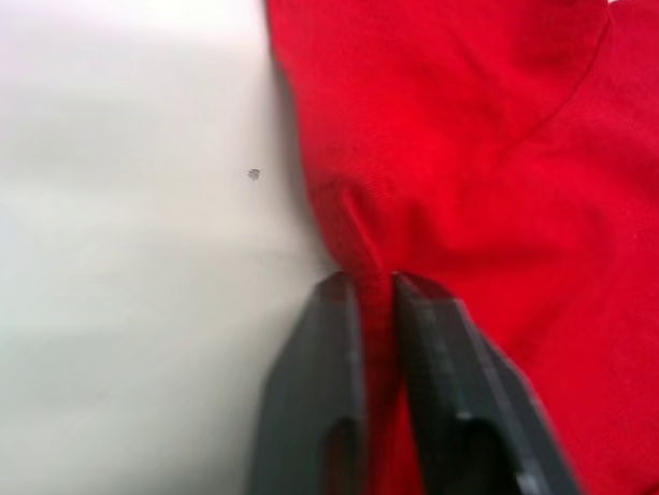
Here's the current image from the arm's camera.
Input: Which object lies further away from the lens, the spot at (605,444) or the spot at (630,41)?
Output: the spot at (630,41)
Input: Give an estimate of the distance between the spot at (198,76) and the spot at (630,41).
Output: ~15.0 centimetres
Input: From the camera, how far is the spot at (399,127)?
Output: ~10.6 centimetres
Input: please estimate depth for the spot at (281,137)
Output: ~10.7 centimetres
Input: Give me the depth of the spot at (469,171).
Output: ~11.2 centimetres
